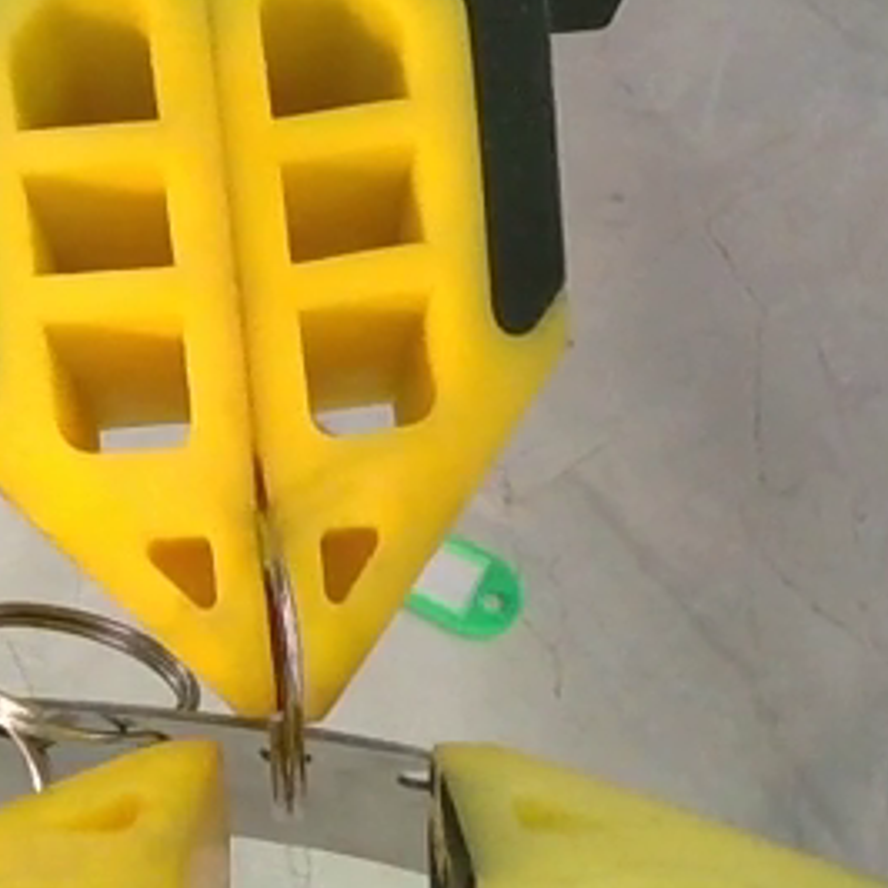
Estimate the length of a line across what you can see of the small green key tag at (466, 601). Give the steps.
Real size ~ 2.2 cm
Endpoints: (451, 631), (492, 551)
Size in the image = sqrt((492 - 451)**2 + (631 - 551)**2) = 90 px
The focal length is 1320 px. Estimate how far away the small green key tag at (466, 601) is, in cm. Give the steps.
Depth = focal length * real size / size in the image = 1320 * 2.2 / 90 = 32.3 cm
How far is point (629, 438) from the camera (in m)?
0.343
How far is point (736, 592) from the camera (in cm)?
31.7
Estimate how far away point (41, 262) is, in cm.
9.9
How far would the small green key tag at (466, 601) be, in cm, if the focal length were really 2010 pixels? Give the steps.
Depth = focal length * real size / size in the image = 2010 * 2.2 / 90 = 49.1 cm
